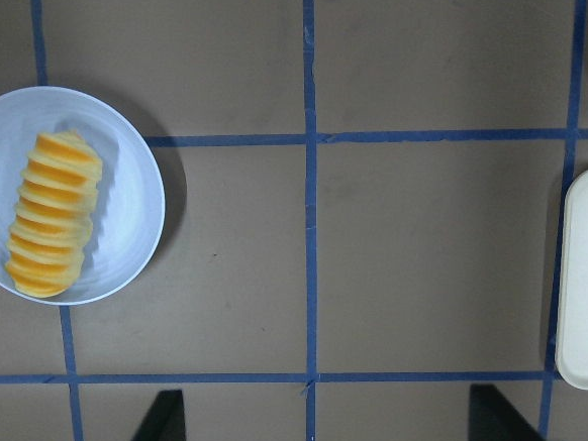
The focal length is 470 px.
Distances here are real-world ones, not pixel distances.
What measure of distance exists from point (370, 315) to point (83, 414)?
0.317m

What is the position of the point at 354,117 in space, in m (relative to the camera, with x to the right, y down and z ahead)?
(0.055, -0.095, 0.432)

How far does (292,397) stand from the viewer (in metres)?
0.478

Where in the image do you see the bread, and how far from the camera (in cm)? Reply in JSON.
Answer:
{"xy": [53, 214], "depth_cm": 40.3}

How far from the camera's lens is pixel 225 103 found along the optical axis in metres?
0.432

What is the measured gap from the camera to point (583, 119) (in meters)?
0.428

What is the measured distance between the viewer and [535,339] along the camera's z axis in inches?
18.27

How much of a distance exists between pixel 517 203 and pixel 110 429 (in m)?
0.471

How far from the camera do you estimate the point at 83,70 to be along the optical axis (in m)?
0.429

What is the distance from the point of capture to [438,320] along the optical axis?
1.518 feet

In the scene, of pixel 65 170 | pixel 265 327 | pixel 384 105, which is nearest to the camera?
pixel 65 170

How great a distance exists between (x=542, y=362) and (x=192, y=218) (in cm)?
37.8

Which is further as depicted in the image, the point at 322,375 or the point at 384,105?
the point at 322,375

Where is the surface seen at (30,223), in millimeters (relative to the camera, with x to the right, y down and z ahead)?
(-228, 3, 404)

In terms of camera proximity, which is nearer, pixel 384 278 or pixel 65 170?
pixel 65 170

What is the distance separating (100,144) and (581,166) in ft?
1.473

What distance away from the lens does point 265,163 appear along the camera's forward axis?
440 millimetres

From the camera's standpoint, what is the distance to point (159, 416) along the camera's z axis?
0.127 metres
